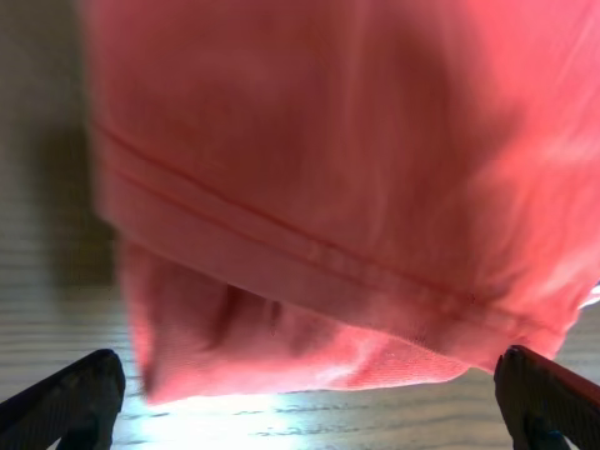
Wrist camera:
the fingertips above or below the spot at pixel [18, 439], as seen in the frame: above
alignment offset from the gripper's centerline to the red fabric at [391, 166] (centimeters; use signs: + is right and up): 2.8, 3.1
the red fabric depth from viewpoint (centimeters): 13.3
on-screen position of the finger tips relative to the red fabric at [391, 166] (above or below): below
